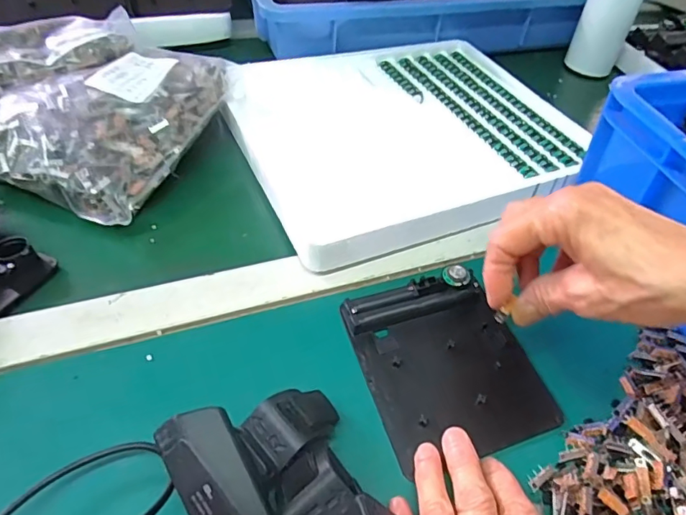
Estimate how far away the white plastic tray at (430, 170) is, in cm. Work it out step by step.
Endpoints: (283, 229), (589, 133)
True size ≈ 32.3 cm
Size in pixels = √((589 - 283)² + (229 - 133)²) = 321 px
Focal length ≈ 490 px
Distance from the camera = focal length × true size / size in pixels = 490 × 32.3 / 321 = 49.3 cm
